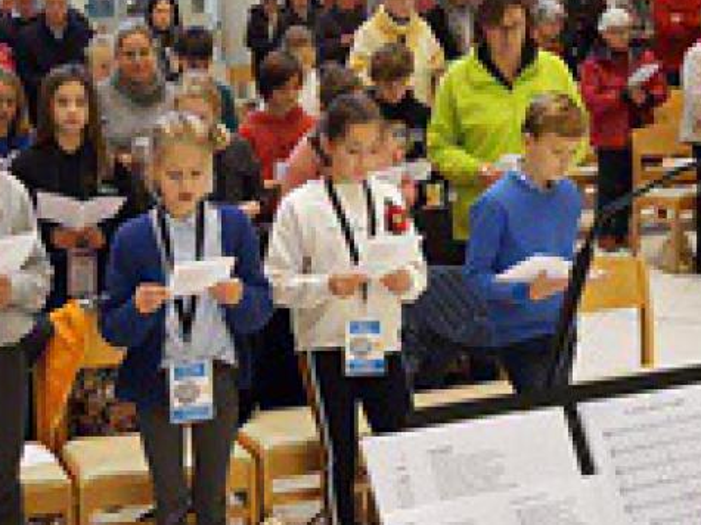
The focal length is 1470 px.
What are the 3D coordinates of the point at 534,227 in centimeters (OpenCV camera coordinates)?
(55, -10, 442)

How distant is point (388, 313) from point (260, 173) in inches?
69.1

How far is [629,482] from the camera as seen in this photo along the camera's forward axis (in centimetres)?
159

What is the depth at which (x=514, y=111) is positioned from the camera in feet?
20.6

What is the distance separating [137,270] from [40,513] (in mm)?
738

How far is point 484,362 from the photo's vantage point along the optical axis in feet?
17.5

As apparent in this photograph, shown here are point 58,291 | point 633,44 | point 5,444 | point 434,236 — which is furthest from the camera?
point 633,44

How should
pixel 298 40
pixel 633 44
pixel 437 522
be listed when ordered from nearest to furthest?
pixel 437 522 → pixel 298 40 → pixel 633 44

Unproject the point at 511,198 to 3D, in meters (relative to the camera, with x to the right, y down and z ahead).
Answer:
(0.47, -0.19, 4.39)

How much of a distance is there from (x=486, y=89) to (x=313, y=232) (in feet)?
8.02

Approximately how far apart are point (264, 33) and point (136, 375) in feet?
31.0

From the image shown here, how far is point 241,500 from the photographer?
16.0 feet

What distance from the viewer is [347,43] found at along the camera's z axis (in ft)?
38.4

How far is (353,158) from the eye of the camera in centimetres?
408

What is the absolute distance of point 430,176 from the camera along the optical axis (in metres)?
6.41

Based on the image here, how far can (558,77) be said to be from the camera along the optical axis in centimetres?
643

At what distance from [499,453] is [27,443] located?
2.96 m

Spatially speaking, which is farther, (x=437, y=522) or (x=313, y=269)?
(x=313, y=269)

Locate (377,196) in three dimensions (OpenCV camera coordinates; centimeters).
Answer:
(7, -19, 416)

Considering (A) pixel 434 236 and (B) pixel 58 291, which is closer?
(B) pixel 58 291

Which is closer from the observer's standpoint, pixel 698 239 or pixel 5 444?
pixel 5 444

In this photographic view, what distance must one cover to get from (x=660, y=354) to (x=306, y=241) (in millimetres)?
3132

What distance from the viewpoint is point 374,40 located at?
8.44m
